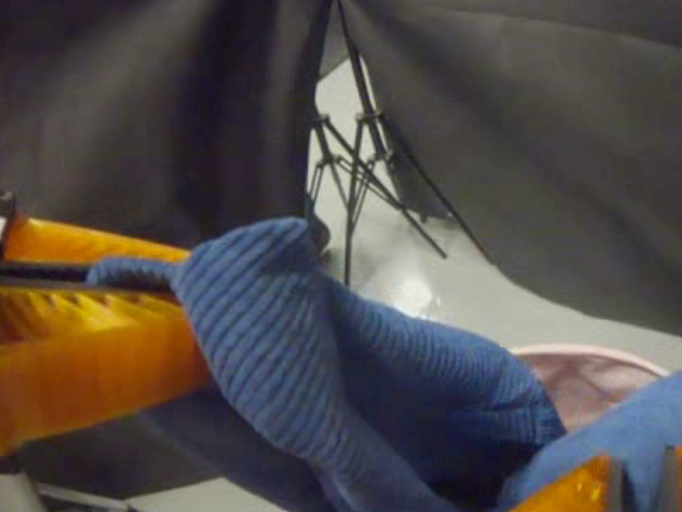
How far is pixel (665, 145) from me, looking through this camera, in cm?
~51.0 cm

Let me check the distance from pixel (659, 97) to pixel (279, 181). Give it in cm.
~59.2 cm

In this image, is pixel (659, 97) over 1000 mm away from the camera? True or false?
false

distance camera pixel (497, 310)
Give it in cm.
~95.0 cm

